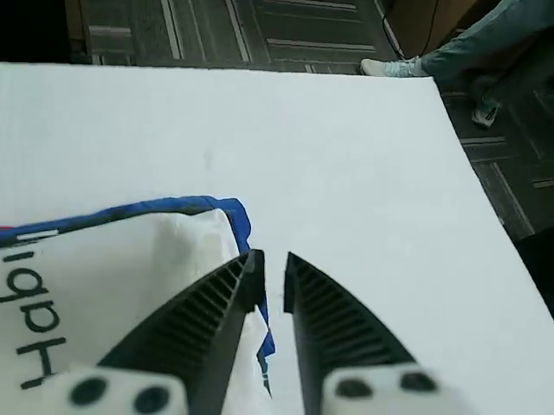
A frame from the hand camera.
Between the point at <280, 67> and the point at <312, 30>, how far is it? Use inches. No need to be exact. 10 inches
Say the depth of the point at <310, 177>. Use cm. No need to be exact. 31 centimeters
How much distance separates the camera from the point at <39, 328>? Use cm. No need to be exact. 19 centimeters
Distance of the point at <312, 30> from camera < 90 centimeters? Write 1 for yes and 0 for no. 0
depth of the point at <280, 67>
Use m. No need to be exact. 1.29 meters
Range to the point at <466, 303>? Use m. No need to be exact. 0.30 meters
